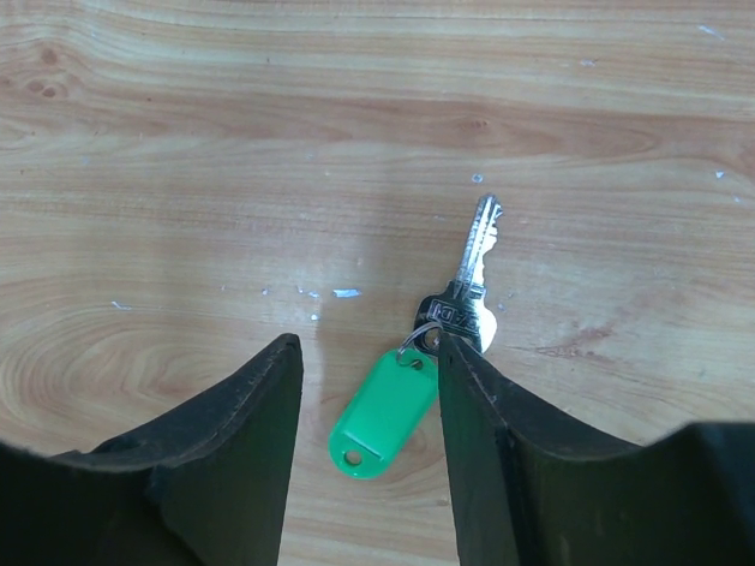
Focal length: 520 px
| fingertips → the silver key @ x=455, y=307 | 36 mm. |
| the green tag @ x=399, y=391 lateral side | Right. |
